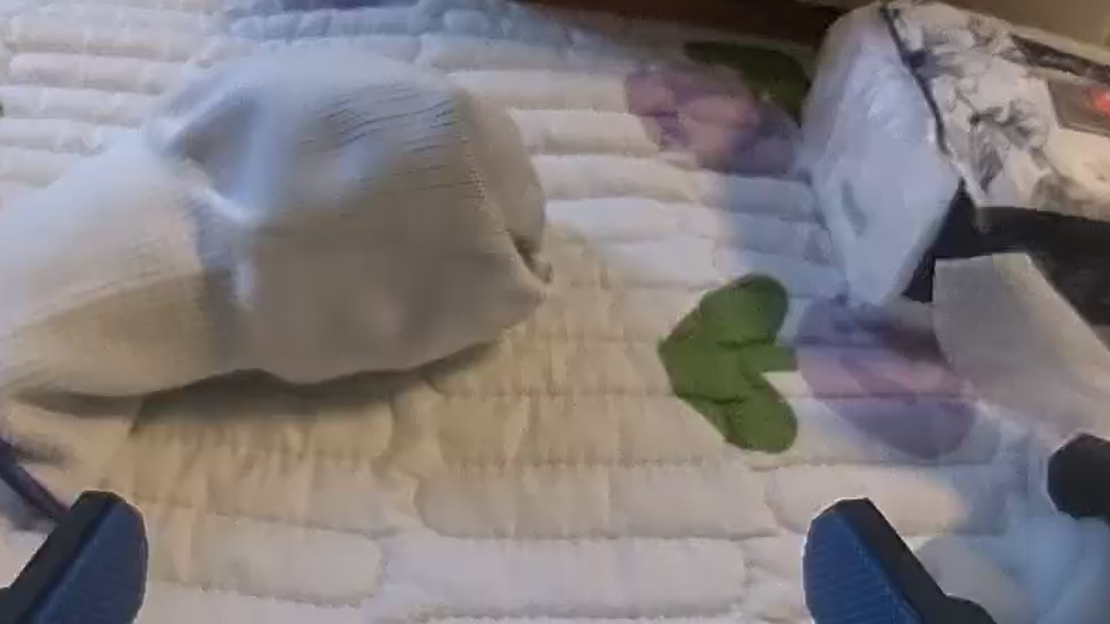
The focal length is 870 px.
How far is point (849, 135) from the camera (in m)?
0.18
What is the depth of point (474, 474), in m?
0.16
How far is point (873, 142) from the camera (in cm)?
17.3
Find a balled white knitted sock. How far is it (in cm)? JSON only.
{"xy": [266, 238], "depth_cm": 13.6}
